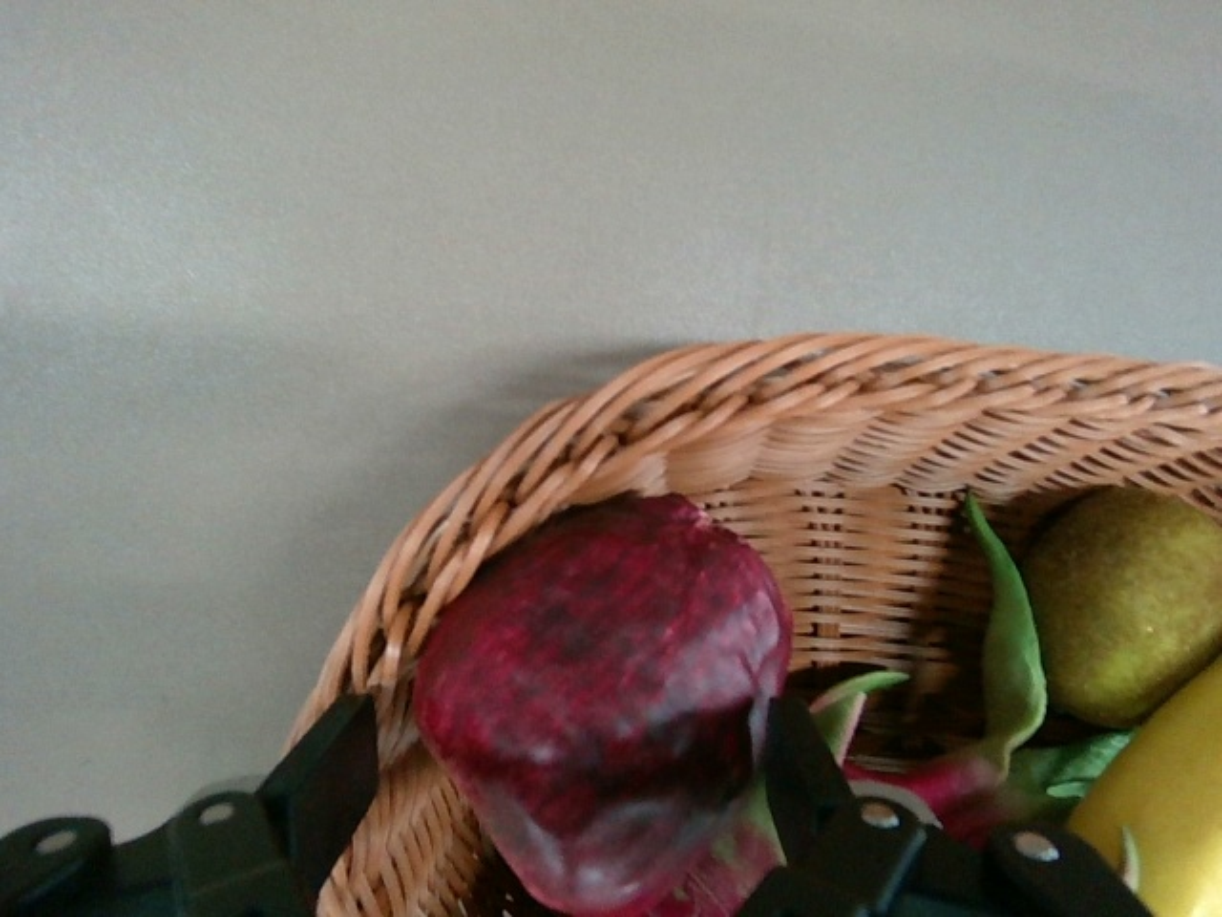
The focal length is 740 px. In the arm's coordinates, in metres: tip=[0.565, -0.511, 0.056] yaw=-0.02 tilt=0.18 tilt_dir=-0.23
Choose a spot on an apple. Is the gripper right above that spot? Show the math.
Apple: at (602, 692)
Spot straight below the gripper: (570, 746)
Offset right in the picture ≈ 0.002 m
Offset up in the picture ≈ 0.026 m
Picture right, in the arm's axes = (cos(yaw), sin(yaw)) = (cos(-0.02), sin(-0.02)) = (1.000, -0.020)
Picture up, in the arm's axes = (-sin(yaw), cos(yaw)) = (0.020, 1.000)
Move = offset right * picture right + offset up * picture up = 0.002 * (1.000, -0.020) + 0.026 * (0.020, 1.000) = (0.003, 0.026) m
New position = tip + move = (0.565, -0.511) + (0.003, 0.026) = (0.568, -0.485) m
Distance to move = sqrt(0.003^2 + 0.026^2) = 0.026 m
Lined up (within 0.02 m)? 0.026 >= 0.02, so no
